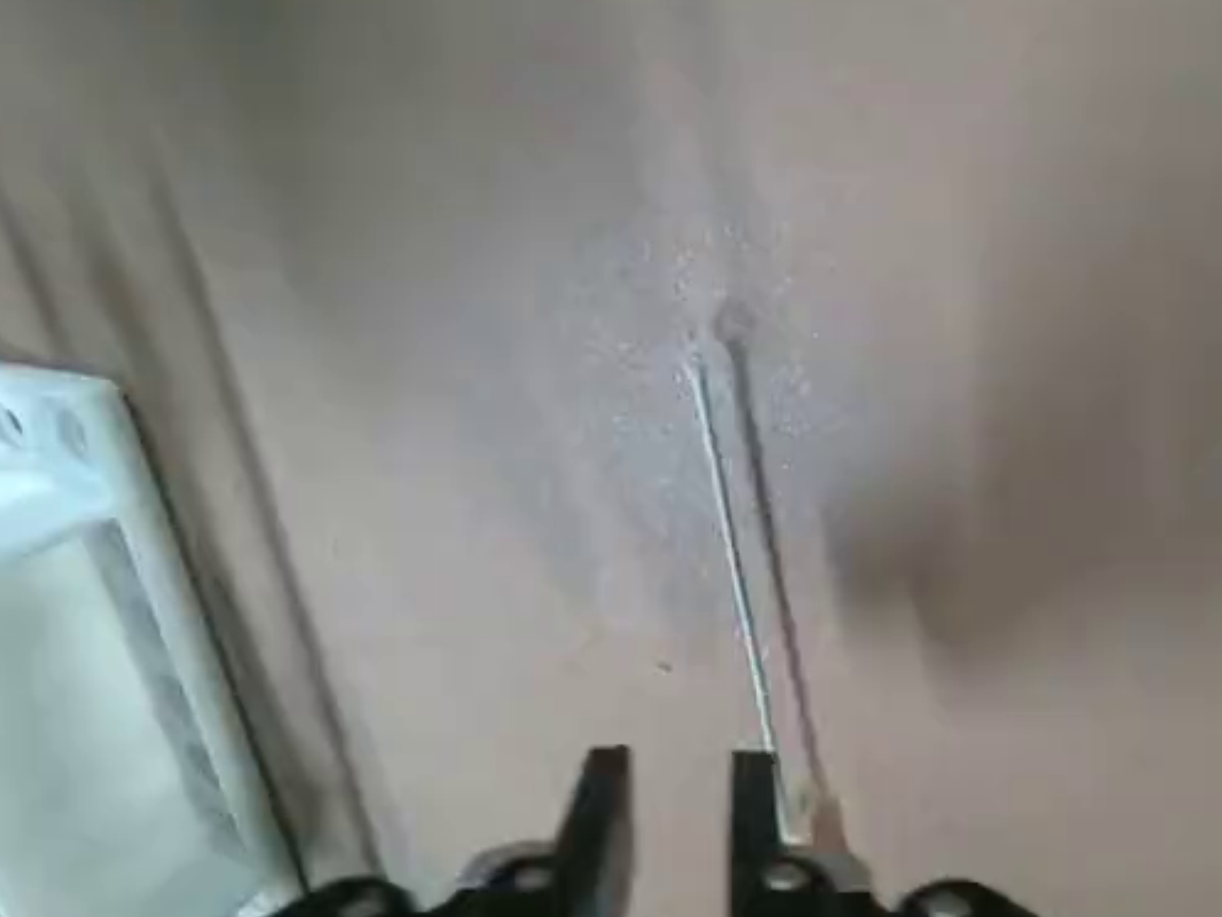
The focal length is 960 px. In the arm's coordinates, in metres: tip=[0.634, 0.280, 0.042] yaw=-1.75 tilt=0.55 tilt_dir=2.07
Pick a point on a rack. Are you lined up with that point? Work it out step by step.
Rack: at (43, 659)
Where the gripper would land: (775, 665)
Gap right in the image ~ -0.223 m
Gap up in the image ~ -0.055 m
Image right, in the arm's axes = (cos(yaw), sin(yaw)) = (cos(-1.75), sin(-1.75)) = (-0.178, -0.984)
Image up, in the arm's axes = (-sin(yaw), cos(yaw)) = (0.984, -0.178)
Move = gap right * image right + gap up * image up = -0.223 * (-0.178, -0.984) + (-0.055) * (0.984, -0.178) = (-0.014, 0.229) m
Target = tip + move = (0.634, 0.280) + (-0.014, 0.229) = (0.620, 0.509) m
Distance to move = sqrt((-0.014)**2 + 0.229**2) = 0.229 m
Lined up (within 0.02 m)? 0.229 >= 0.02, so no
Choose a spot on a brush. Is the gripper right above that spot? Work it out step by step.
Brush: at (740, 536)
Where the gripper would land: (775, 665)
Gap right in the image ~ -0.007 m
Gap up in the image ~ 0.027 m
Image right, in the arm's axes = (cos(yaw), sin(yaw)) = (cos(-1.75), sin(-1.75)) = (-0.178, -0.984)
Image up, in the arm's axes = (-sin(yaw), cos(yaw)) = (0.984, -0.178)
Move = gap right * image right + gap up * image up = -0.007 * (-0.178, -0.984) + 0.027 * (0.984, -0.178) = (0.028, 0.002) m
Target = tip + move = (0.634, 0.280) + (0.028, 0.002) = (0.662, 0.282) m
Distance to move = sqrt(0.028**2 + 0.002**2) = 0.028 m
Lined up (within 0.02 m)? 0.028 >= 0.02, so no
